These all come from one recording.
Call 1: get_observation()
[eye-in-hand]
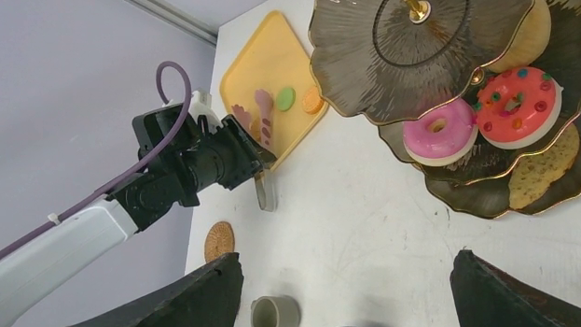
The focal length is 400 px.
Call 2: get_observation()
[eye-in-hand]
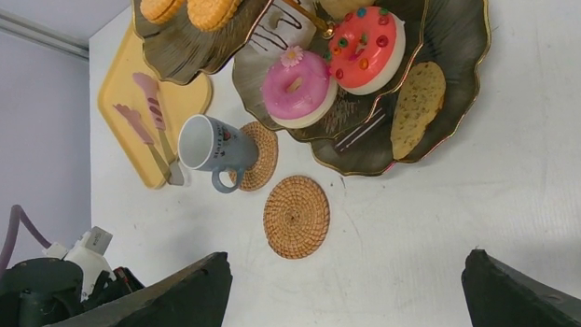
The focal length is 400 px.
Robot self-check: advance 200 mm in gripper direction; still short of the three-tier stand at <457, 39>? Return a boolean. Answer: True
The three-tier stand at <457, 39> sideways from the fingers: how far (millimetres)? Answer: Right: 108 mm
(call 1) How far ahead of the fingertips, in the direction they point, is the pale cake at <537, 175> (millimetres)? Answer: 204 mm
